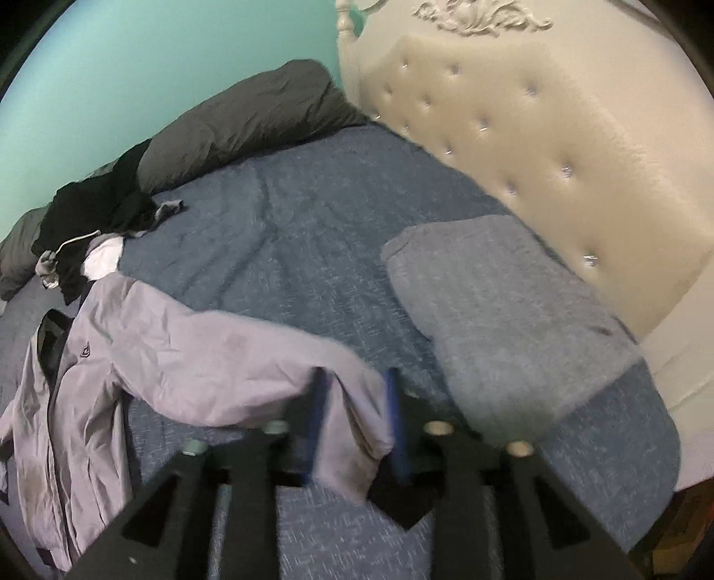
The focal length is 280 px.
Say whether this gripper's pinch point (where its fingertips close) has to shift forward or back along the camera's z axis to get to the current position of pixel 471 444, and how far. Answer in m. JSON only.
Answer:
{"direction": "back", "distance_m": 0.060}

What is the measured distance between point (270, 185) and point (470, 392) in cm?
60.4

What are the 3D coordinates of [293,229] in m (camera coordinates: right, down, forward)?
(-0.117, -0.137, 0.482)

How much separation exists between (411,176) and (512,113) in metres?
0.263

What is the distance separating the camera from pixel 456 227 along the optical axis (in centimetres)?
40.1

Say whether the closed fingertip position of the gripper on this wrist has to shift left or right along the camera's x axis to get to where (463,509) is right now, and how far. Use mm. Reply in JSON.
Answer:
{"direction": "right", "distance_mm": 23}

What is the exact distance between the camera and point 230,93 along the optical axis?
2.048 feet

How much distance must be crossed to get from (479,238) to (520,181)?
6.32 inches

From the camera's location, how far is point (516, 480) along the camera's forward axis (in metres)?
0.052

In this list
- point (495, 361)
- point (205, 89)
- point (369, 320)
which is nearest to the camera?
point (495, 361)

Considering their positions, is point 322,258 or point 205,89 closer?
point 322,258

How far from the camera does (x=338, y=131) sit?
76.5cm

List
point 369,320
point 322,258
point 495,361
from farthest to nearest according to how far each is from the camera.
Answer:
point 322,258
point 369,320
point 495,361

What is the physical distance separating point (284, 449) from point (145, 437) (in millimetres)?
355

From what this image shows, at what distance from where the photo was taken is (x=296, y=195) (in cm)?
55.3

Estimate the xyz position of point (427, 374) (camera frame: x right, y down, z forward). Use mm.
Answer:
(74, 74, 285)

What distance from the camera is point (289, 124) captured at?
0.651 meters

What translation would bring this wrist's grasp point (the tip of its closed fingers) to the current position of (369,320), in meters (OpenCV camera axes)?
(0.013, -0.018, 0.208)

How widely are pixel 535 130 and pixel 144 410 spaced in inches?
28.38

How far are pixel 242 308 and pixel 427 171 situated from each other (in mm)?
471

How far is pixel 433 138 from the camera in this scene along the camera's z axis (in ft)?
1.894

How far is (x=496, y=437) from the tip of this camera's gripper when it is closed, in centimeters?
17.2

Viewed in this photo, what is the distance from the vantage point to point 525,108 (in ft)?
0.980

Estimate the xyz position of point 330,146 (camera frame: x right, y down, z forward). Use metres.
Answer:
(-0.076, -0.449, 0.694)

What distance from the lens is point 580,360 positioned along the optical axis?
19.6cm

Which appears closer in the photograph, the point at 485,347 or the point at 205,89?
the point at 485,347

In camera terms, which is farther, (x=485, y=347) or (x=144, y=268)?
(x=144, y=268)
